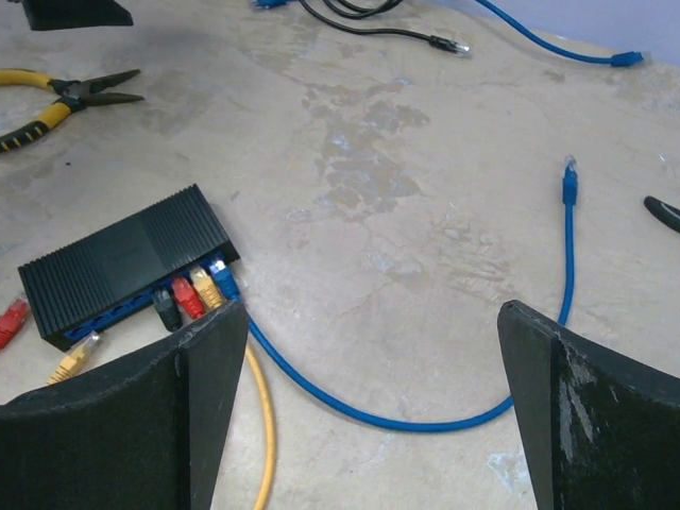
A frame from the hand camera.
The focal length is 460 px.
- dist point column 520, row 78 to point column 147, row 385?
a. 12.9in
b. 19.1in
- b
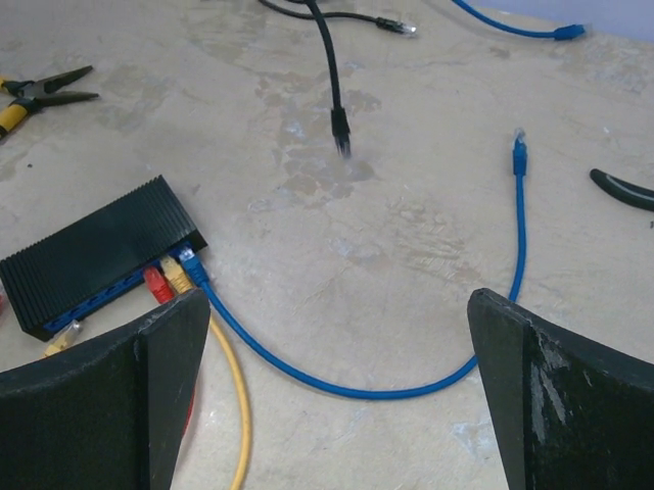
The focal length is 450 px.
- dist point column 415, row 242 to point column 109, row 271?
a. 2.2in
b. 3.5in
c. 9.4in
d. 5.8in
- c
